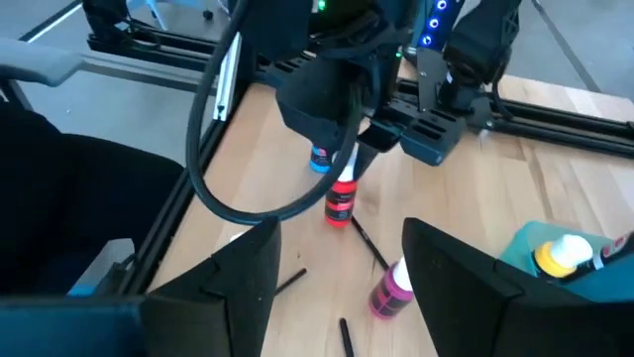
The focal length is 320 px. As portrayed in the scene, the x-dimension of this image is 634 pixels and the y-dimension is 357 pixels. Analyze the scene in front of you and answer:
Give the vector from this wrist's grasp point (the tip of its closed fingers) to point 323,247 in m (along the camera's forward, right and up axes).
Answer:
(0.273, -0.001, -0.066)

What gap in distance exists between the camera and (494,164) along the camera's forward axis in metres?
0.501

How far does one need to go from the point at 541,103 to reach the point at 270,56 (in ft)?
2.047

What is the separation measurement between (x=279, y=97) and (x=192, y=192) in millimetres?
239

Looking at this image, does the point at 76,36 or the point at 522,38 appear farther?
the point at 522,38

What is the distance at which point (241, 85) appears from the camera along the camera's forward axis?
0.535m

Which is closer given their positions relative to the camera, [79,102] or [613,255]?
[613,255]

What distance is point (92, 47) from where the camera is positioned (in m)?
0.557

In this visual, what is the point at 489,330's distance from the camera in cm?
6.2

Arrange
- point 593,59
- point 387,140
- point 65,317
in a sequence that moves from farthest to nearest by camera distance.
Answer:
point 593,59
point 387,140
point 65,317

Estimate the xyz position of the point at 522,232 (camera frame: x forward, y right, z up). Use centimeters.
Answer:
(35.4, 23.0, -6.2)

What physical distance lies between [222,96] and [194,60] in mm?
118

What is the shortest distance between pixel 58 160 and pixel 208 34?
5.845ft

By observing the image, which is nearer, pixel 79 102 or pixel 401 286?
pixel 401 286

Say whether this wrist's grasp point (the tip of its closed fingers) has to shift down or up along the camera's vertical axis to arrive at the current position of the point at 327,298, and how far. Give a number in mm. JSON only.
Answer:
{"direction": "down", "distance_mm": 114}

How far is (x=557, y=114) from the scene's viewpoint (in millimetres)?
565

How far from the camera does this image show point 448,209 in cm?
43.7

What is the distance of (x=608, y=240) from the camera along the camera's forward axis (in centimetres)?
35.2

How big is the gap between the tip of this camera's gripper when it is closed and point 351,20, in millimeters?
146

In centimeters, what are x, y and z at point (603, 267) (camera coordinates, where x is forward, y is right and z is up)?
(31.9, 28.9, -9.1)

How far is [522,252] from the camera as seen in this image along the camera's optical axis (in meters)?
0.345

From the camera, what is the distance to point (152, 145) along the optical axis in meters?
1.545

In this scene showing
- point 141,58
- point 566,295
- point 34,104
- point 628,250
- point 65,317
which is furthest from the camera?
point 34,104

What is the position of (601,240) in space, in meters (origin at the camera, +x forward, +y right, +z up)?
(0.351, 0.316, -0.071)

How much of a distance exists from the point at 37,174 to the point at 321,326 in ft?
1.722

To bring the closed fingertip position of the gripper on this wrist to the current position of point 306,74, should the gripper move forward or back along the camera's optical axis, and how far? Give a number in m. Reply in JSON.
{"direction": "forward", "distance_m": 0.125}

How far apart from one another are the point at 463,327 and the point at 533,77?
2.755 metres
